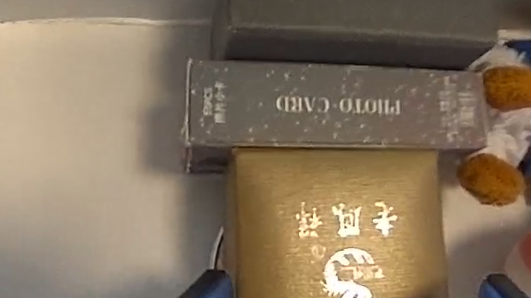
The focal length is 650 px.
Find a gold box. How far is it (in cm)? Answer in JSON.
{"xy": [332, 236], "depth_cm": 16.9}
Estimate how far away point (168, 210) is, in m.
0.21
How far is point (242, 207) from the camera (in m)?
0.17
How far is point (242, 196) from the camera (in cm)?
16.8
